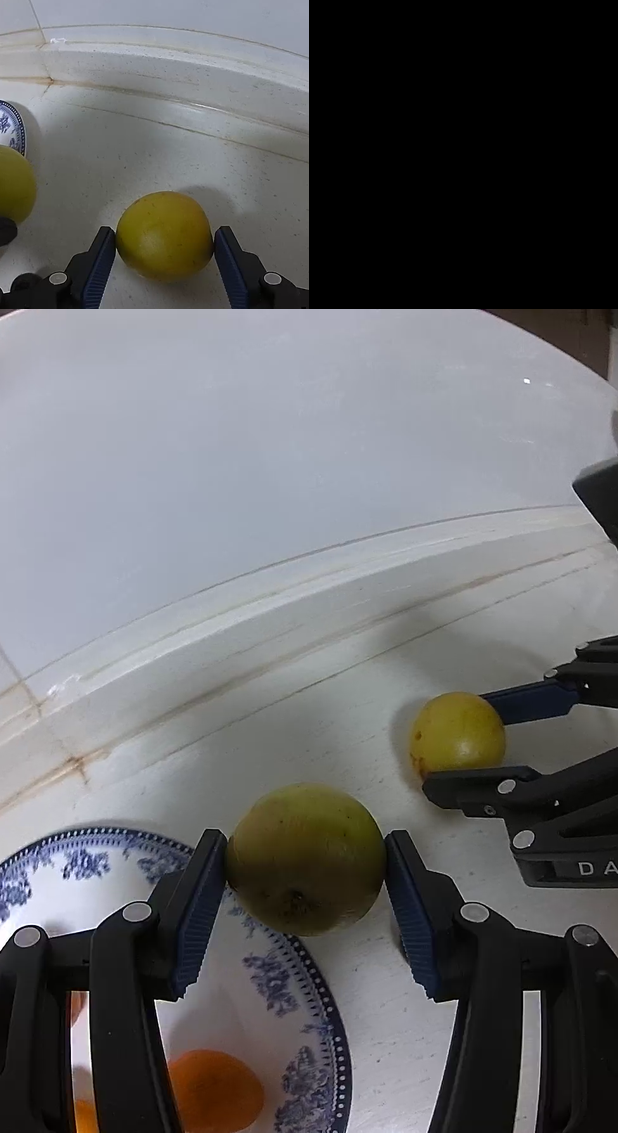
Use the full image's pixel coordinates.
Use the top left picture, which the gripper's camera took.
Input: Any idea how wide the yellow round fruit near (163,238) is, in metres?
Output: 0.047 metres
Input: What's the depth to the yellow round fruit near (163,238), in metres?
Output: 0.102 metres
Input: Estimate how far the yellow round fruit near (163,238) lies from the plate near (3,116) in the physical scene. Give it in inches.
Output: 8.2 inches
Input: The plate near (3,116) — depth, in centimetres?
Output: 20.2 centimetres
